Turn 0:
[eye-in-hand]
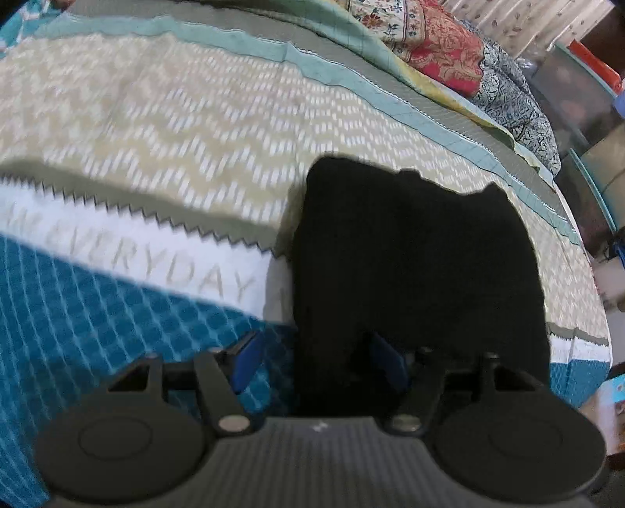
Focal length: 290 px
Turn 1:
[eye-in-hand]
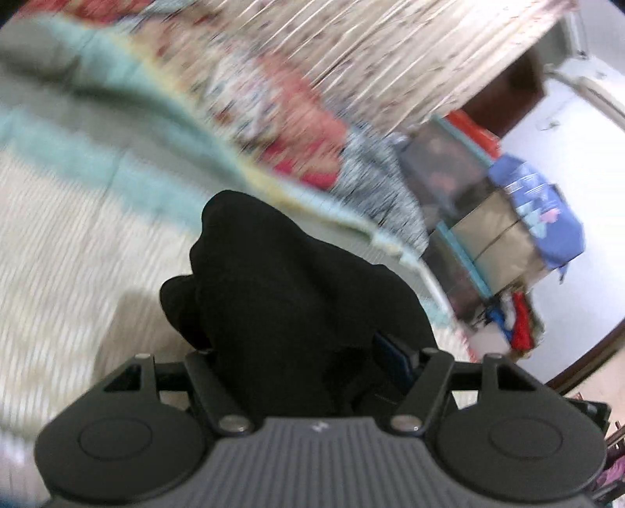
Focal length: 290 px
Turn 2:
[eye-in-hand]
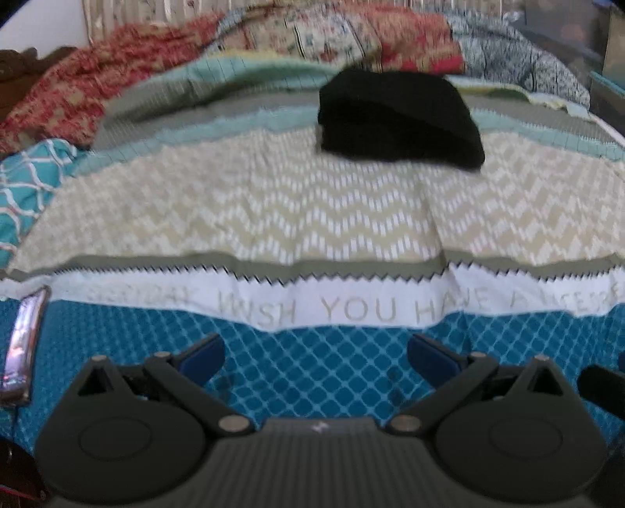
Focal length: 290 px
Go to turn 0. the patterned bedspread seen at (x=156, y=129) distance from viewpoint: 17.2 cm
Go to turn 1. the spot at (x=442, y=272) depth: 104.1 cm
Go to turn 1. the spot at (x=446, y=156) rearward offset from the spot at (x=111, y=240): 97.6 cm
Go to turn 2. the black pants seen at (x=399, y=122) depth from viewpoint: 28.6 cm
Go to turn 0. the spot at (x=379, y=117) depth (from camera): 33.9 cm
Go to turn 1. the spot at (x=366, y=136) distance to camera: 84.1 cm
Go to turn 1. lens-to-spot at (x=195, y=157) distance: 42.7 cm
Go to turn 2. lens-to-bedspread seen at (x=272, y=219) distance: 26.5 cm
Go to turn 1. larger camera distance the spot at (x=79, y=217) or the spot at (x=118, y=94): The spot at (x=118, y=94)
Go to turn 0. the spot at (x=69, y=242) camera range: 11.7 cm
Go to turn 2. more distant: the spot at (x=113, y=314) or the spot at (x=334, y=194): The spot at (x=334, y=194)
